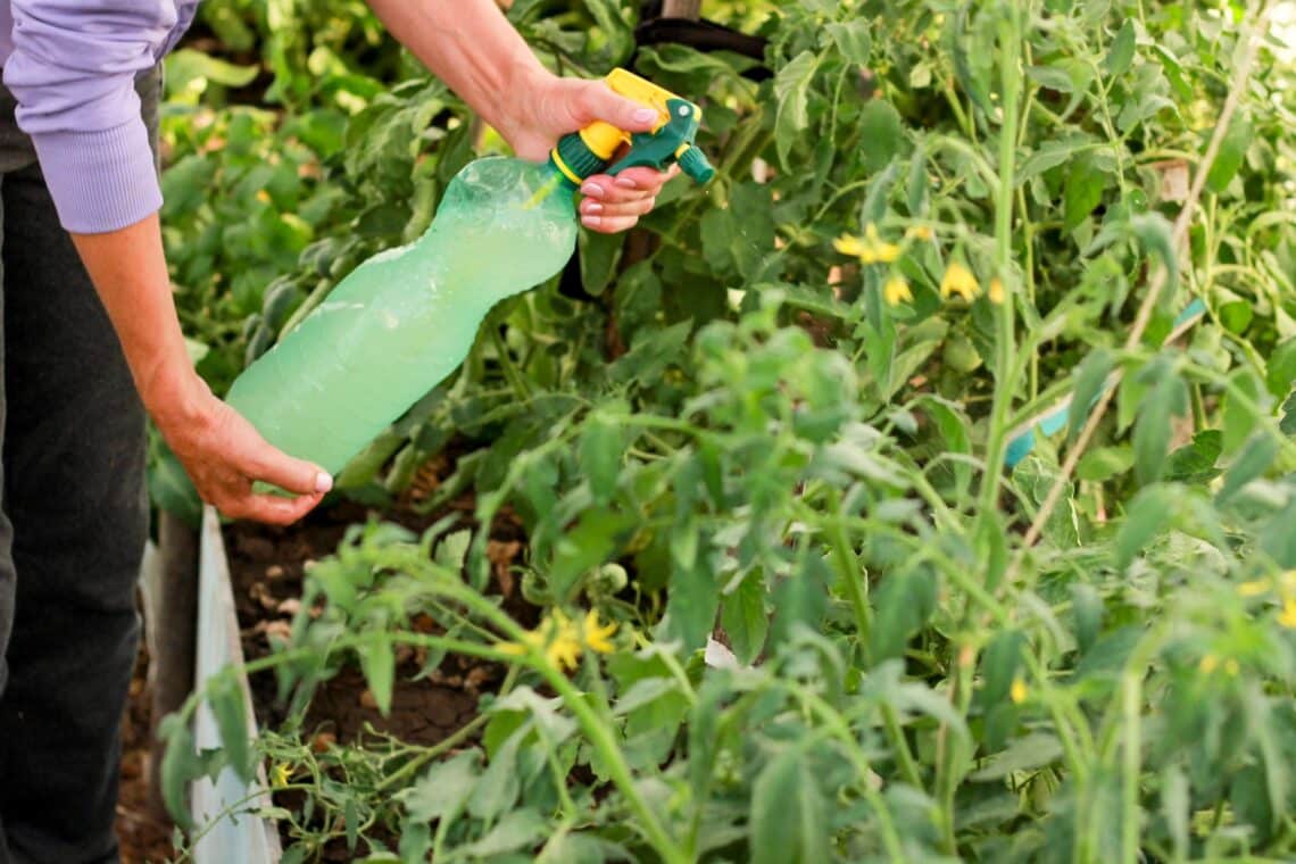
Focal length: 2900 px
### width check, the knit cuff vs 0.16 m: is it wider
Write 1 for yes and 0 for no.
0

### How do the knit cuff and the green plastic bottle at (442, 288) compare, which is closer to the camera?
Looking at the knit cuff and the green plastic bottle at (442, 288), the camera sits closer to the knit cuff.

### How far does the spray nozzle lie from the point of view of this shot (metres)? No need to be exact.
The distance from the camera to the spray nozzle comes out to 1.8 m.

